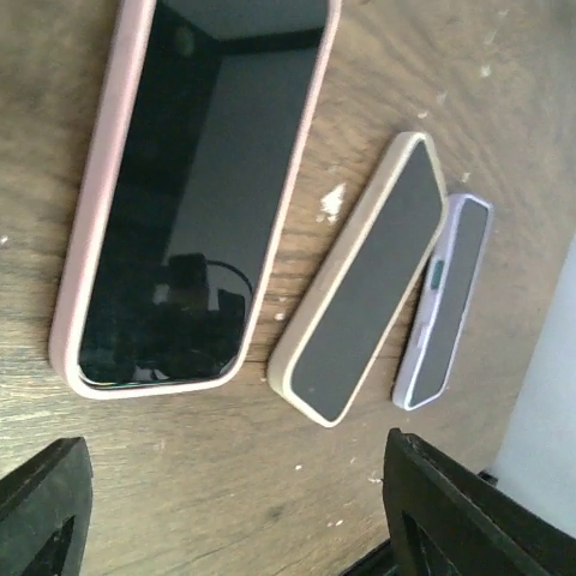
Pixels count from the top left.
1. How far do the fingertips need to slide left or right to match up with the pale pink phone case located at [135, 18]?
left by 0.025 meters
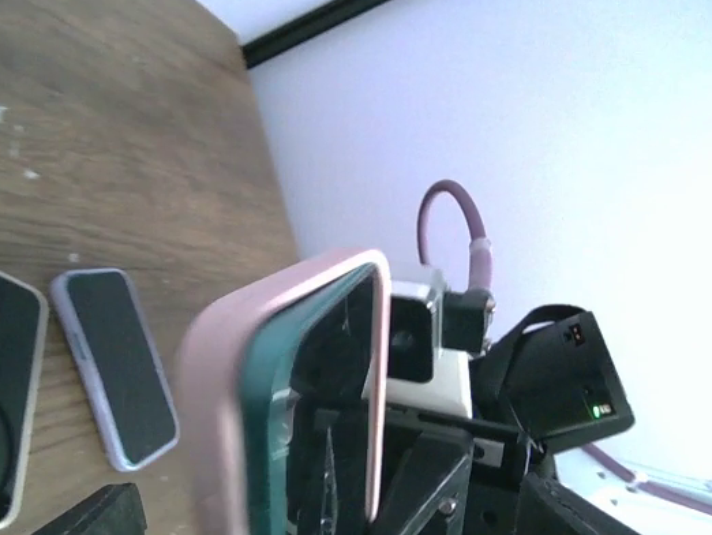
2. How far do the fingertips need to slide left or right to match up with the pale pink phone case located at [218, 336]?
left by 0.017 meters
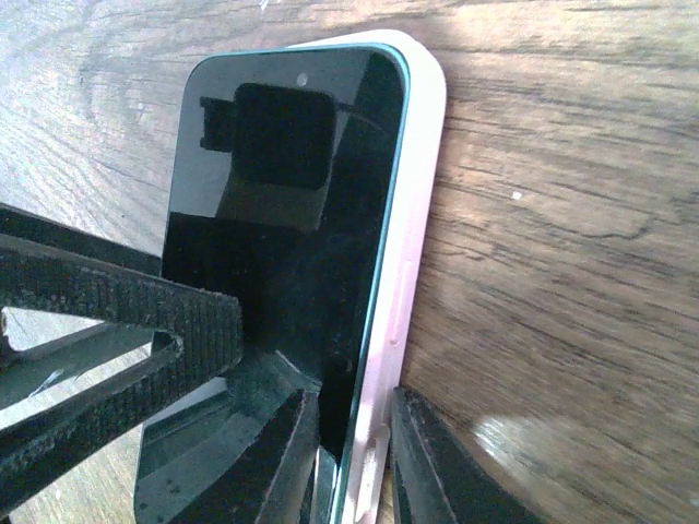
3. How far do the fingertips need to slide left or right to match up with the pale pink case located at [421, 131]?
right by 0.013 meters
